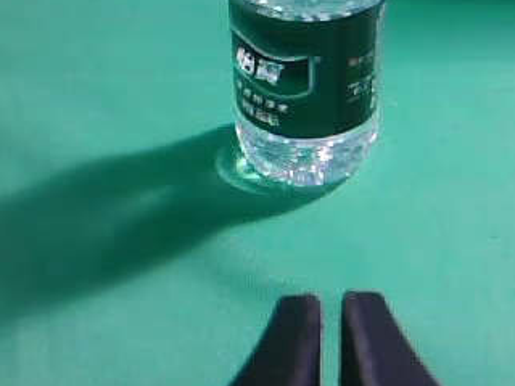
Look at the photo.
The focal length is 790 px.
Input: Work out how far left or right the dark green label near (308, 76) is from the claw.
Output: 0.8 cm left
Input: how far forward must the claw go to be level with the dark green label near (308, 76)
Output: around 17.2 cm
